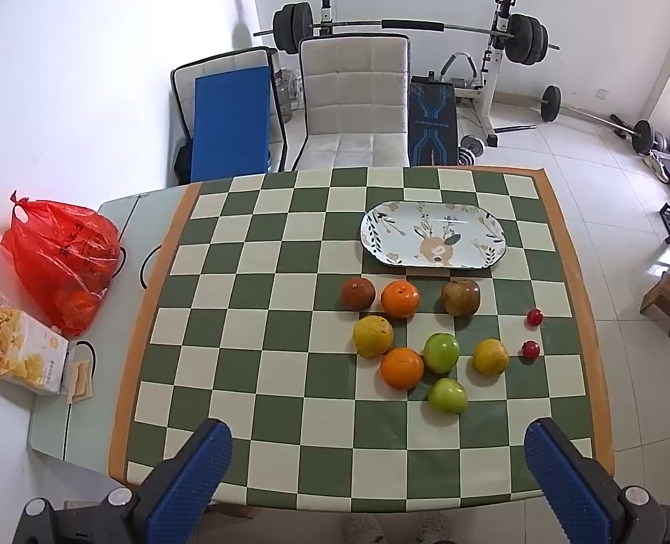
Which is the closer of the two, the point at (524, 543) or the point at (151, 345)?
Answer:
point at (151, 345)
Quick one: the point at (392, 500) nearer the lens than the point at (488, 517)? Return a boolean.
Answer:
True
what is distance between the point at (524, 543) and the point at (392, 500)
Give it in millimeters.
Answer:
896
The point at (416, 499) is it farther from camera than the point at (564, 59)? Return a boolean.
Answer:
False
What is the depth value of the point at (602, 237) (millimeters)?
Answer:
1494
